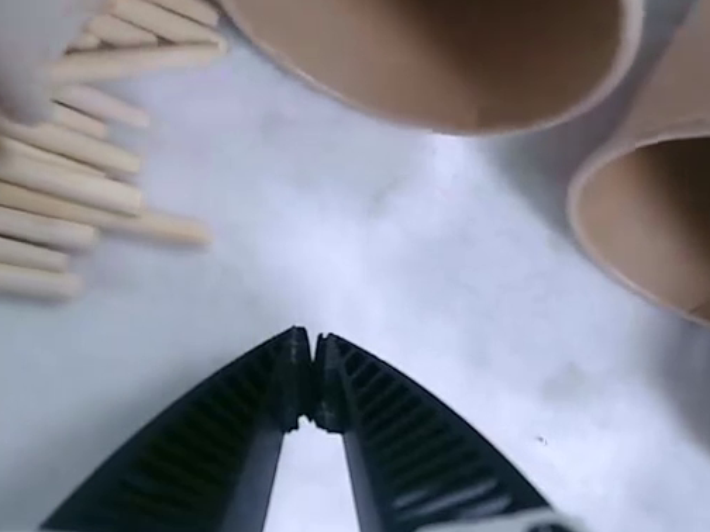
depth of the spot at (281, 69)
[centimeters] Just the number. 14.1
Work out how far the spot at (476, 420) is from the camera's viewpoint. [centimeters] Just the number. 14.5
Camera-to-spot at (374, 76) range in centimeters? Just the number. 13.9
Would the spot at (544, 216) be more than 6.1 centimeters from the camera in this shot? yes
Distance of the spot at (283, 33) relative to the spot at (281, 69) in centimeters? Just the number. 0.9
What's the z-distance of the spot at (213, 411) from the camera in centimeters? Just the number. 10.5
